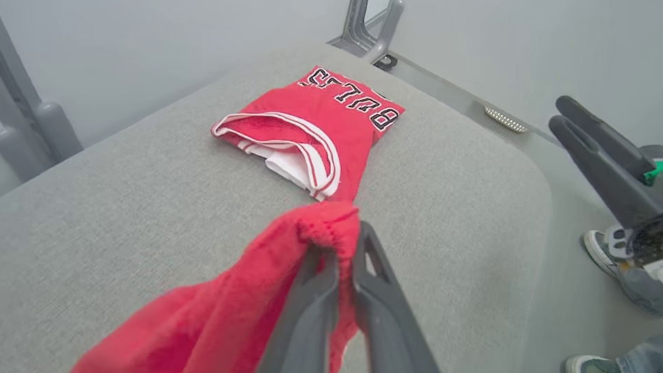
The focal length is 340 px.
The z-distance from the camera to the surface at (41,335) is 0.241 m.
Between the surface at (629,311) and the surface at (278,205), the greater distance from the camera belongs to the surface at (629,311).
Seen from the camera, the surface at (234,65) lies at a depth of 0.880 m.
The estimated depth of the surface at (192,111) from the camera is 0.434 m.
Measured in 3D, the distance from the surface at (234,65) to the surface at (278,205) is 0.648 m.
Between the surface at (451,317) and the surface at (581,248), the more distant from the lens is the surface at (581,248).
The segment joining the surface at (192,111) and the surface at (451,317) has a length of 0.377 m.
The distance separating the surface at (41,335) and the surface at (629,311) is roughly 0.978 m.
